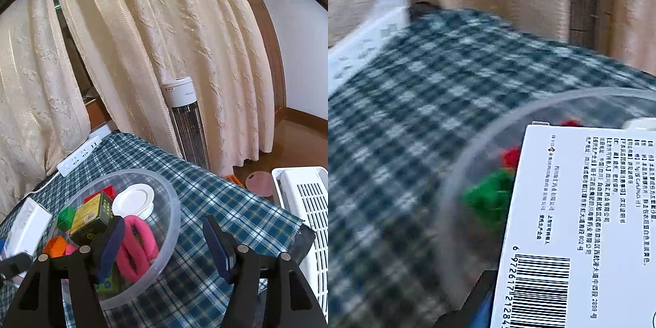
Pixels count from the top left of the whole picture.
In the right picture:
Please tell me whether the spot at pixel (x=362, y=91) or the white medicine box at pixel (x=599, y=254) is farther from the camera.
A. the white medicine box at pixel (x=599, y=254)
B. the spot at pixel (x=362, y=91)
B. the spot at pixel (x=362, y=91)
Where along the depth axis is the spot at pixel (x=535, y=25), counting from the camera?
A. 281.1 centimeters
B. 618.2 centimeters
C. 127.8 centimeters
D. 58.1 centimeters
D. 58.1 centimeters
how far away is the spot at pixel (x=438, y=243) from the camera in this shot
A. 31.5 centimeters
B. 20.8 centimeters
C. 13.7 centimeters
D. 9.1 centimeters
B. 20.8 centimeters
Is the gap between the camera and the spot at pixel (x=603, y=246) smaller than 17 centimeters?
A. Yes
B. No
A. Yes
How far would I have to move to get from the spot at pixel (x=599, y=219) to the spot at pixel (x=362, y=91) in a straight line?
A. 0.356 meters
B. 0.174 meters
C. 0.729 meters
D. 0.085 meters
A. 0.356 meters
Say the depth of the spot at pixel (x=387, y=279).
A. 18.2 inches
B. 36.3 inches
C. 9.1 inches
C. 9.1 inches
